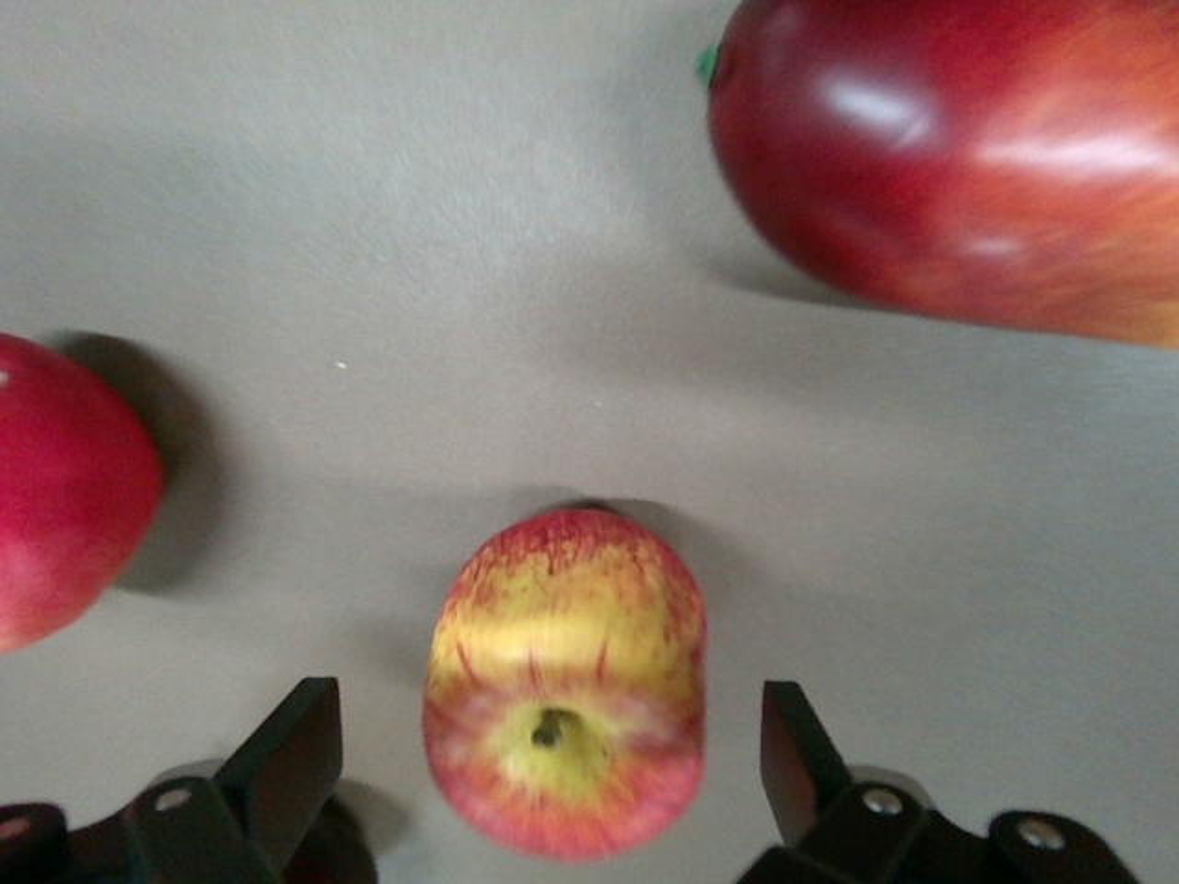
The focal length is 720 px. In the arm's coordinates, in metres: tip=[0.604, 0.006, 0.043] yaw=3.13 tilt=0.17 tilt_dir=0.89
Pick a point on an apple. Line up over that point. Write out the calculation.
Apple: at (564, 711)
Going straight down, the gripper lands at: (550, 719)
Offset right in the picture ~ 0.006 m
Offset up in the picture ~ 0.011 m
Picture right, in the arm's axes = (cos(yaw), sin(yaw)) = (cos(3.13), sin(3.13)) = (-1.000, 0.012)
Picture up, in the arm's axes = (-sin(yaw), cos(yaw)) = (-0.012, -1.000)
Move = offset right * picture right + offset up * picture up = 0.006 * (-1.000, 0.012) + 0.011 * (-0.012, -1.000) = (-0.006, -0.011) m
Target = tip + move = (0.604, 0.006) + (-0.006, -0.011) = (0.598, -0.005) m
Distance to move = sqrt((-0.006)**2 + (-0.011)**2) = 0.013 m
Already lined up (within 0.02 m)? 0.013 < 0.02, so yes
